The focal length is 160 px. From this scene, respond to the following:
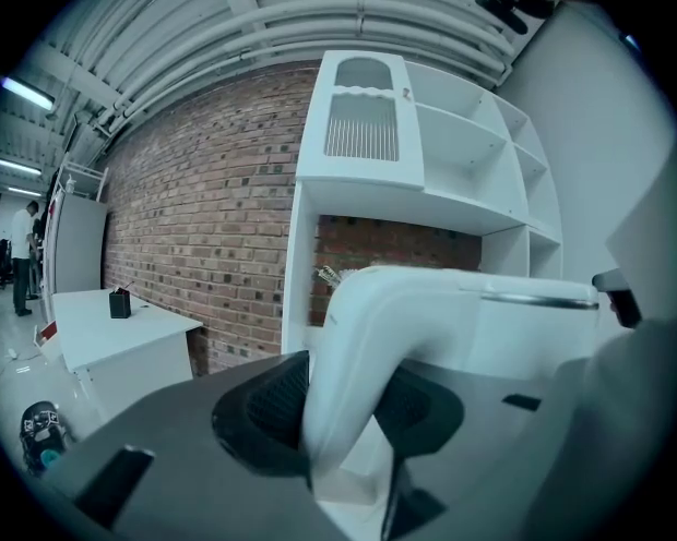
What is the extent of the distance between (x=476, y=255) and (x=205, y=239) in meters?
1.350

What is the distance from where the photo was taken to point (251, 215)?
2.273 ft

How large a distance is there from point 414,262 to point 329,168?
0.518 m

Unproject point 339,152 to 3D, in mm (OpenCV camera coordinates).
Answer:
(2, -290, 352)

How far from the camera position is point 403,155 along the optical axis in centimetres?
33.6

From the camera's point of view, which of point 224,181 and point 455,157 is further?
point 224,181

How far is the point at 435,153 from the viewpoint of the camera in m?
0.560

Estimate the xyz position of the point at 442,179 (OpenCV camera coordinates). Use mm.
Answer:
(453, -395, 594)

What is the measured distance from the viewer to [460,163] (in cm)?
57.4

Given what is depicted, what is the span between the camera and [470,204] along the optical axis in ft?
1.170

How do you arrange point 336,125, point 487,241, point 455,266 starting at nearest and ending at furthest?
point 336,125 → point 487,241 → point 455,266

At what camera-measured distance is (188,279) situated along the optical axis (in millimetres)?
705

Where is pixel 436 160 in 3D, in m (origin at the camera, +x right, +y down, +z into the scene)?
(0.436, -0.487, 0.592)

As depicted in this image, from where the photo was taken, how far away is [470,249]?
66.4cm

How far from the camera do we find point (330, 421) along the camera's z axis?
6.2cm

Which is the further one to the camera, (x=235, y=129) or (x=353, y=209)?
(x=235, y=129)

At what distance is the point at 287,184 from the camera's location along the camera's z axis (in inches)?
27.05

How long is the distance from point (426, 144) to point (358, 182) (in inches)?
18.18

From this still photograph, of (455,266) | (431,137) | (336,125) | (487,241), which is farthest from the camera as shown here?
(455,266)

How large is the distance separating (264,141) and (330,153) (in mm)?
638

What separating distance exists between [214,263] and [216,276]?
0.066m

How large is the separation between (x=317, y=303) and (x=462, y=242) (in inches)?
28.34

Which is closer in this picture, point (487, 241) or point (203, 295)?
point (487, 241)
